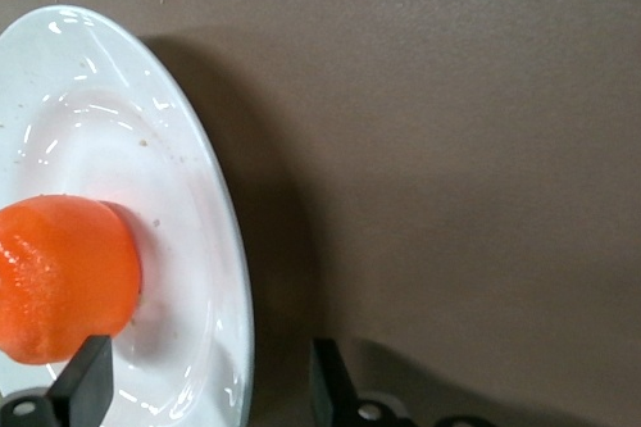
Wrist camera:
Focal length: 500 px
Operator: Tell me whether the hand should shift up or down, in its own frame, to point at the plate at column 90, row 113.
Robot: up
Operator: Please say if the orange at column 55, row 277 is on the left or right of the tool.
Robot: left
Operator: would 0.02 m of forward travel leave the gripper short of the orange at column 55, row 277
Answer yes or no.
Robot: yes
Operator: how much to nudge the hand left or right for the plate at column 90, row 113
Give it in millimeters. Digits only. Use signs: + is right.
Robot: -62
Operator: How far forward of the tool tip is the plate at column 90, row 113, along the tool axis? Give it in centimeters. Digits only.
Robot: 7.9
